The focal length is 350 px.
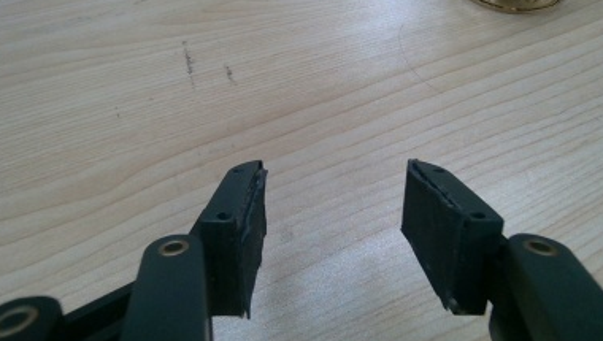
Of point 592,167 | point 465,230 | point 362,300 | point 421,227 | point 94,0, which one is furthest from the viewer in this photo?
point 94,0

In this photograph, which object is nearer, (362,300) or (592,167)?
(362,300)

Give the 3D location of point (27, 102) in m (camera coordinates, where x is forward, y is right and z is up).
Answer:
(0.191, -0.154, 0.038)

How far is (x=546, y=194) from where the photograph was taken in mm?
150

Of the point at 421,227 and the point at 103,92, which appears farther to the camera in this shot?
the point at 103,92

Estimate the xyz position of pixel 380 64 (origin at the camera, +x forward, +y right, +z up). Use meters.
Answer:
(0.192, 0.044, 0.060)

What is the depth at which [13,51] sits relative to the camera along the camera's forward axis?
0.212m

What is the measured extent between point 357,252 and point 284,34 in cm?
13.9

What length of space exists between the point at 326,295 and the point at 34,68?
0.703 feet

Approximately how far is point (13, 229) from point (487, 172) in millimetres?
216

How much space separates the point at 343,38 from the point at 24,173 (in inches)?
7.22

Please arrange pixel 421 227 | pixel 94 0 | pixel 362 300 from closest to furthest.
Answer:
pixel 421 227
pixel 362 300
pixel 94 0

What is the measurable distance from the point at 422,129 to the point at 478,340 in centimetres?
9.4

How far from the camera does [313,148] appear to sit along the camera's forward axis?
16.7cm

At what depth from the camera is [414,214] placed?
0.095 meters

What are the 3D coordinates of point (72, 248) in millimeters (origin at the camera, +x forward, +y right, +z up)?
(147, -99, -34)

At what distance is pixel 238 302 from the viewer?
0.076 meters

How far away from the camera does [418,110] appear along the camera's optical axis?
17.5cm

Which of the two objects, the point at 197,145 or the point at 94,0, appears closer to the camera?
the point at 197,145

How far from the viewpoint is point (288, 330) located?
12.8 cm

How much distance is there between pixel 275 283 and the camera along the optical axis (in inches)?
5.36

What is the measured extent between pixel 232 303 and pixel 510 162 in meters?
0.142

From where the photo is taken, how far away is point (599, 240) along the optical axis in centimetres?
13.9
